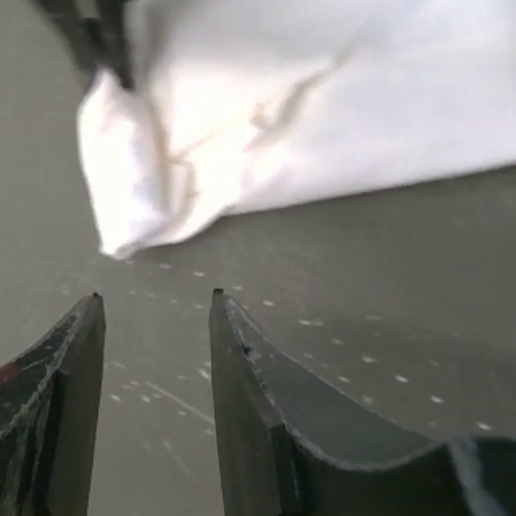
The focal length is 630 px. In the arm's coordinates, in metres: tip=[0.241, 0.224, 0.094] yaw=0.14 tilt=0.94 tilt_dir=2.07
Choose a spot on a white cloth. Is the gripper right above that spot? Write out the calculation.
White cloth: pixel (378, 39)
Where the gripper would land: (260, 283)
Gap right in the image ≈ 0.040 m
Gap up in the image ≈ 0.081 m
Image right, in the arm's axes = (cos(yaw), sin(yaw)) = (cos(0.14), sin(0.14)) = (0.990, 0.140)
Image up, in the arm's axes = (-sin(yaw), cos(yaw)) = (-0.140, 0.990)
Move = gap right · image right + gap up · image up = 0.040 · (0.990, 0.140) + 0.081 · (-0.140, 0.990) = (0.028, 0.086) m
New position = tip + move = (0.241, 0.224) + (0.028, 0.086) = (0.269, 0.310) m
Distance to move = √(0.028² + 0.086²) = 0.090 m
Lined up (within 0.02 m)? 0.090 ≥ 0.02, so no
